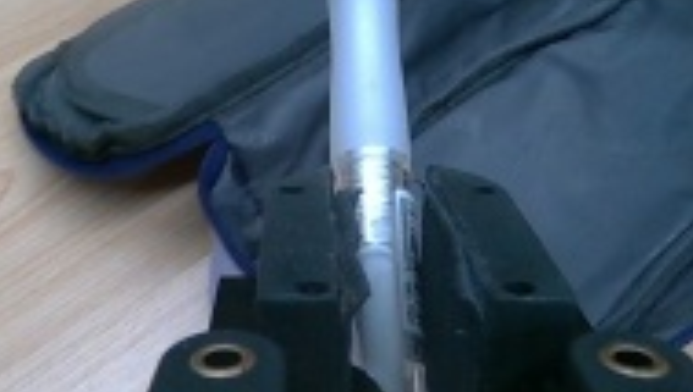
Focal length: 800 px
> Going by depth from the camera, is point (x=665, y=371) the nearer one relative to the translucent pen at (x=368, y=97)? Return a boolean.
true
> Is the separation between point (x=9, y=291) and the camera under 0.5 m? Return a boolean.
true
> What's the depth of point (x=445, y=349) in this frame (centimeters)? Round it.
9 cm
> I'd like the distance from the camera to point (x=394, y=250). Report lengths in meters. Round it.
0.11 m
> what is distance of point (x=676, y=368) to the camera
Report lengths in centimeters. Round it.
7 cm
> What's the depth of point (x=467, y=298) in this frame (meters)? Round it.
0.08 m
